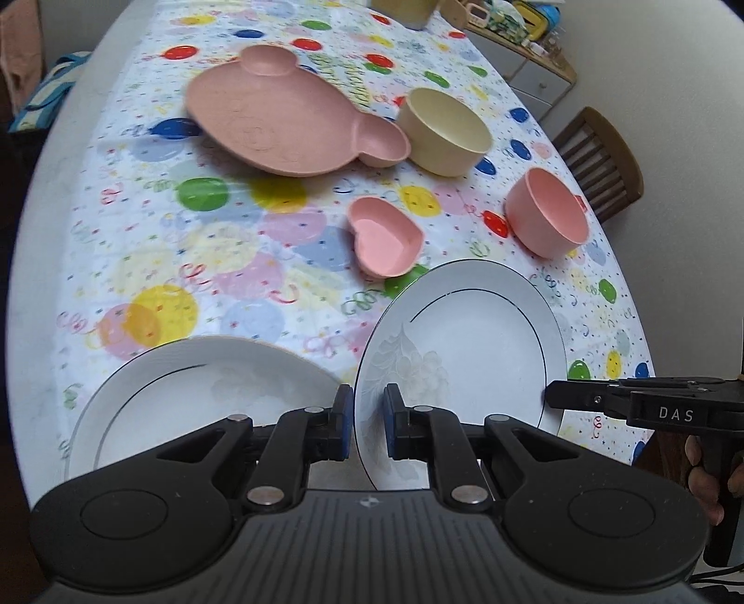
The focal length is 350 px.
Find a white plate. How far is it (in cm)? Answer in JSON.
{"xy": [468, 340], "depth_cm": 19.5}
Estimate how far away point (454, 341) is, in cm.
19.1
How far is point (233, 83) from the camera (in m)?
0.298
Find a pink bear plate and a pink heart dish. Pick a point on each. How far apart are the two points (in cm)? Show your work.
Pink bear plate: at (264, 108), depth ~ 31.3 cm
Pink heart dish: at (388, 242), depth ~ 30.3 cm
Difference across the image ~ 20.0 cm
Depth difference = 31.3 - 30.3 = 1.0 cm
Straight-line distance = sqrt(difference across the image**2 + depth difference**2) = sqrt(20.0**2 + 1.0**2) = 20.0 cm
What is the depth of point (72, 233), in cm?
19.8
